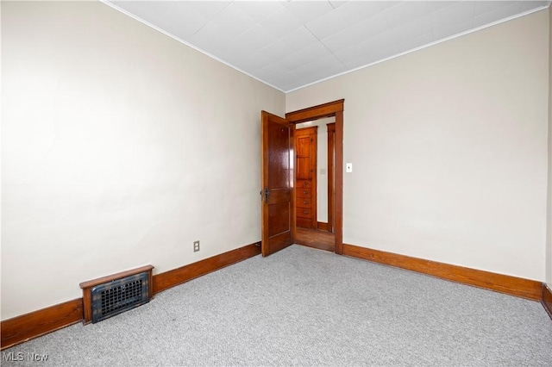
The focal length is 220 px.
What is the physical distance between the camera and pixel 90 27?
6.08ft

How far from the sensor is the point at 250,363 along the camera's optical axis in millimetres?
1371

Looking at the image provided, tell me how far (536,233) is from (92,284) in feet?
12.9

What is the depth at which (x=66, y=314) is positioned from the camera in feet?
5.69

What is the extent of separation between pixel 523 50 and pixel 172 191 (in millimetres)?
3710

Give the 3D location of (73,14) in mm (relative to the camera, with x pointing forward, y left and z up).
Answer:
(1774, 1607, 1346)

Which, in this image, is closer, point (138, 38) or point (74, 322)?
point (74, 322)

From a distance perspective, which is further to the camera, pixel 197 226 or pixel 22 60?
pixel 197 226

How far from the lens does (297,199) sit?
5.32 metres

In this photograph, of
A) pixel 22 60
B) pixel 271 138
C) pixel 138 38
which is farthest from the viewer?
pixel 271 138

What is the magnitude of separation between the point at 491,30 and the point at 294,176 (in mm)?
2801

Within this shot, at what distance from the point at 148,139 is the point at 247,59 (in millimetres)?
1593

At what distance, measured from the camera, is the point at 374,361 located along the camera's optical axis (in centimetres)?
139

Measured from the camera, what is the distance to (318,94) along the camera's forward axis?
355cm

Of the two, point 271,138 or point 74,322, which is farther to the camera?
point 271,138

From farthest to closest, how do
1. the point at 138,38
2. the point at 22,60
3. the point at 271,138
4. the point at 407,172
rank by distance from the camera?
1. the point at 271,138
2. the point at 407,172
3. the point at 138,38
4. the point at 22,60

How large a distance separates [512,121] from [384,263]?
2.01 m

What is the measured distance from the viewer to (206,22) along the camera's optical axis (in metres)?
2.20

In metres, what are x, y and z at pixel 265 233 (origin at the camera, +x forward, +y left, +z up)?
(3.23, 0.16, -0.72)

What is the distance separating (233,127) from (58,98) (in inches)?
67.6

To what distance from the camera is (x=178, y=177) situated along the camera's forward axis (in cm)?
244

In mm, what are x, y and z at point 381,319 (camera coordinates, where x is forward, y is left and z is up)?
(1802, -852, -1096)

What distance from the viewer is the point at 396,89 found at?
282 cm
